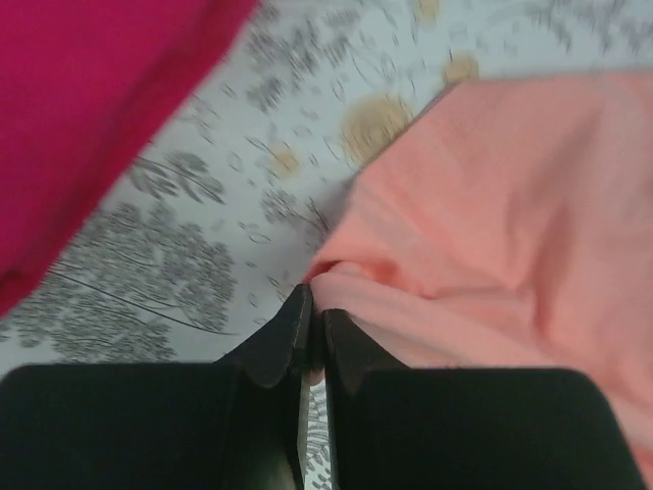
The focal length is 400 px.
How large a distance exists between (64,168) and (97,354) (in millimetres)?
95

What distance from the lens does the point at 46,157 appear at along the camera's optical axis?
15.1 centimetres

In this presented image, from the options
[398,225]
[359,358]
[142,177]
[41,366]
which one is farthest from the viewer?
[398,225]

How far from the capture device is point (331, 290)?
0.475 ft

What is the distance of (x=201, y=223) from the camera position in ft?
0.646

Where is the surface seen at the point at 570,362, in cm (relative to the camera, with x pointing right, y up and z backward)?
(13.5, -6.1, -21.2)

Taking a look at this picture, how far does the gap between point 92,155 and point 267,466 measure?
144mm

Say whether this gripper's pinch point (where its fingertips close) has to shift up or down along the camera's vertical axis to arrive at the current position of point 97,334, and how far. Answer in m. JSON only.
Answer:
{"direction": "down", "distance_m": 0.024}

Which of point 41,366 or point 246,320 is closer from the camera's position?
point 41,366

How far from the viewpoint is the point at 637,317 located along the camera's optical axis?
8.45 inches

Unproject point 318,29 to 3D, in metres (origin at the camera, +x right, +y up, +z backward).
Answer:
(0.000, 0.107, -0.194)

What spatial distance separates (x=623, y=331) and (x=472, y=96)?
0.494 feet

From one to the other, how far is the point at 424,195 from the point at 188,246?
12.5cm

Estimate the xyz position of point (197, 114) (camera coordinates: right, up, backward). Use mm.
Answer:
(-58, 64, -190)

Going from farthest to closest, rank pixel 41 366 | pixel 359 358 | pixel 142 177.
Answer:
pixel 142 177 > pixel 359 358 > pixel 41 366

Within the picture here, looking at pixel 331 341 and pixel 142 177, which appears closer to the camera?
pixel 331 341

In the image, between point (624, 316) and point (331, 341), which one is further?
point (624, 316)

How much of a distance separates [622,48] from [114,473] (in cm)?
29.5

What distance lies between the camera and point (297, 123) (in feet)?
0.650

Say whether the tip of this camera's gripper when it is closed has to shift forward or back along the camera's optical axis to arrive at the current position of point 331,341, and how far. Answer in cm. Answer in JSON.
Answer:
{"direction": "back", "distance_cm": 5.7}

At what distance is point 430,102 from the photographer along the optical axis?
20.7cm

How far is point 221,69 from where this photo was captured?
189mm

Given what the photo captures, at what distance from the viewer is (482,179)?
0.712 feet

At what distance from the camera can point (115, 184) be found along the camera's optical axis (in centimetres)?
18.8

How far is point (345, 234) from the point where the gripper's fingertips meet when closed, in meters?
0.056

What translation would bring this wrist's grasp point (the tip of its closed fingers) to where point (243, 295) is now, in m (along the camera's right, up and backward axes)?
(-0.037, -0.006, -0.055)
